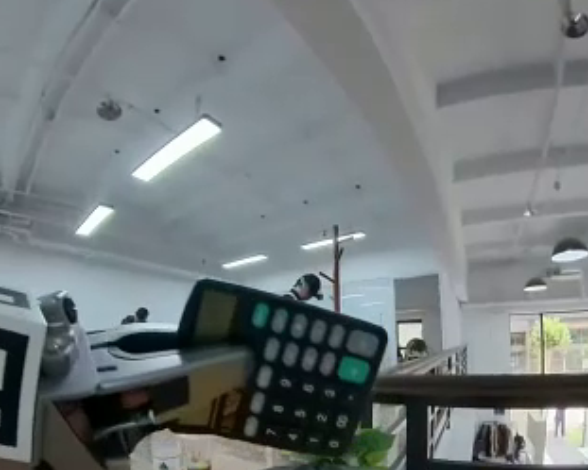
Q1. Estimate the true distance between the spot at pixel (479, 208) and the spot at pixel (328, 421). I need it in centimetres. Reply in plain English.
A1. distance from the spot at pixel (479, 208) to the spot at pixel (328, 421) is roughly 610.0 cm

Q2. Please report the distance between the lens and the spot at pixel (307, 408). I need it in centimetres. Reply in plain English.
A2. Relative to the camera, the spot at pixel (307, 408) sits at a depth of 18.1 cm.

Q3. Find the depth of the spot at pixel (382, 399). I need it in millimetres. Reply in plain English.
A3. The distance between the lens and the spot at pixel (382, 399) is 652 mm.

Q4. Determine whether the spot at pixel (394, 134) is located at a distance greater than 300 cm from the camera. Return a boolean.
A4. false

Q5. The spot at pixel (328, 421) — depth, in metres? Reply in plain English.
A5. In camera coordinates, the spot at pixel (328, 421) has a depth of 0.180 m.

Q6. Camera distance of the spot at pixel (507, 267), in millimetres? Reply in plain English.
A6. The spot at pixel (507, 267) sits 6133 mm from the camera.

